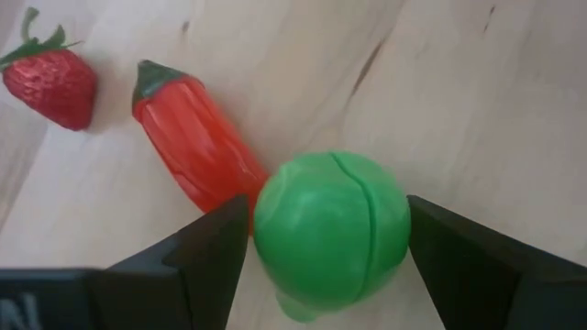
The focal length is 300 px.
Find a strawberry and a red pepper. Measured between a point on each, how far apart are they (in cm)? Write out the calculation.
Strawberry: at (49, 79), depth ≈ 12.6 cm
Red pepper: at (216, 170), depth ≈ 11.3 cm
Gap in the image plane ≈ 8.5 cm
Depth gap = 12.6 − 11.3 = 1.3 cm
Straight-line distance = √(gap in the image plane² + depth gap²) = √(8.5² + 1.3²) = 8.6 cm
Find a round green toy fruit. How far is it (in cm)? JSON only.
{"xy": [333, 210], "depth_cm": 9.0}
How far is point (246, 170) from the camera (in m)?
0.115
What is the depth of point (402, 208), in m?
0.095
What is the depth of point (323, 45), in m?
0.134
